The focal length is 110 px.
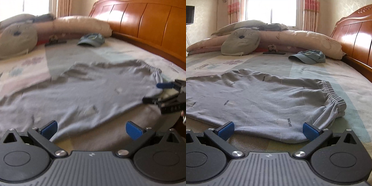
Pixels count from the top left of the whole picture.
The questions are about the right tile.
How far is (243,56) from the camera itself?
0.65m

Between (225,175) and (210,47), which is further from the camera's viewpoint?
(210,47)

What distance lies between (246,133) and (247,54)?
684mm

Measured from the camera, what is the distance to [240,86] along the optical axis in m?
0.26

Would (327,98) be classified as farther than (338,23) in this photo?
No

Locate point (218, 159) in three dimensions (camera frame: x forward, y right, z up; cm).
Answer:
(4.3, -3.2, -3.6)

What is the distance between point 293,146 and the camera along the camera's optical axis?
125mm

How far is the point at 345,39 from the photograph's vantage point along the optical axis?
888mm

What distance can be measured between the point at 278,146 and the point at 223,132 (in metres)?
0.07

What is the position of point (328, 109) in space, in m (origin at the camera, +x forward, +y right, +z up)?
(0.165, 0.084, -0.026)

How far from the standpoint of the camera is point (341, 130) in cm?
14.5

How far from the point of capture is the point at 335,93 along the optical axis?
19.7 centimetres

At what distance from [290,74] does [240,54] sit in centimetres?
47.9

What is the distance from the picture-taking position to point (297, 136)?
0.13m

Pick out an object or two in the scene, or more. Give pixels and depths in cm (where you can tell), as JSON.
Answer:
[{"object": "bed", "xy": [351, 80], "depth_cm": 38.7}, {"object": "wooden headboard", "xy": [365, 40]}]

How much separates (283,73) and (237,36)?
68.0cm

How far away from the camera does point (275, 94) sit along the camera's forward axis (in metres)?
0.23

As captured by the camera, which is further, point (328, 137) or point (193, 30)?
point (193, 30)
